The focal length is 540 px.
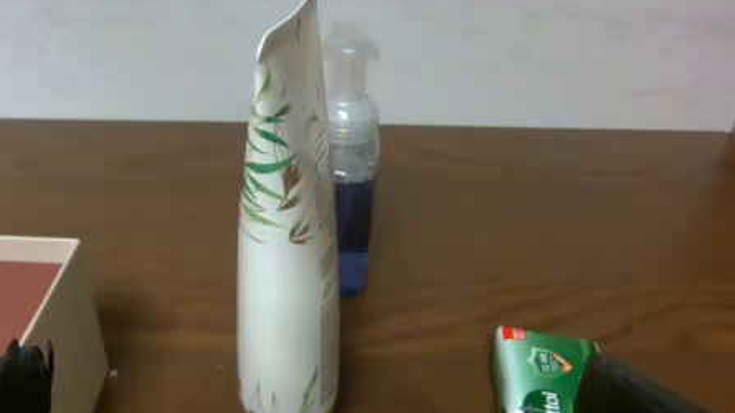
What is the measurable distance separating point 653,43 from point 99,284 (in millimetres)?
609

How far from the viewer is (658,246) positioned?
18.21 inches

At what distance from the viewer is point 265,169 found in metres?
0.181

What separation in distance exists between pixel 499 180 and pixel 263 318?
366mm

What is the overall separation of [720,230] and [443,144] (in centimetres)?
25.8

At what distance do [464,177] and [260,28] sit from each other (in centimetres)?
25.8

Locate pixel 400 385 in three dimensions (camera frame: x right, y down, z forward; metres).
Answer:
(0.018, 0.102, 0.310)

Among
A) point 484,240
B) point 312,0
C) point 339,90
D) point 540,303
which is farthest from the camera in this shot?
point 484,240

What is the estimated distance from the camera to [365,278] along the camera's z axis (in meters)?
0.375

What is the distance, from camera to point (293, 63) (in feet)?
0.550

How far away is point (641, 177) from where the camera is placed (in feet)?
1.864

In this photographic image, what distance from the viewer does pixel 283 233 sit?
0.197 metres

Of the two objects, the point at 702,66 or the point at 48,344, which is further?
the point at 702,66

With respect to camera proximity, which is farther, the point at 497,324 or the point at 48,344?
the point at 497,324

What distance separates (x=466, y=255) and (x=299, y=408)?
21.7cm

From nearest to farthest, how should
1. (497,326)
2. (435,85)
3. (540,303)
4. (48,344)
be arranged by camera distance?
1. (48,344)
2. (497,326)
3. (540,303)
4. (435,85)

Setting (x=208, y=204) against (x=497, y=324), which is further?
(x=208, y=204)

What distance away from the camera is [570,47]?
0.606m

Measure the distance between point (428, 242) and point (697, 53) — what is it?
425mm

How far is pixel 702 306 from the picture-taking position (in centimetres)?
40.1

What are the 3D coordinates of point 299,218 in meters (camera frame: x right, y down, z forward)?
(-0.025, 0.005, 0.196)

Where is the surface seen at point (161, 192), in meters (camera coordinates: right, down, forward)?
(-0.182, -0.012, 0.456)

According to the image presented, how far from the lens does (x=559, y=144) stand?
0.619m
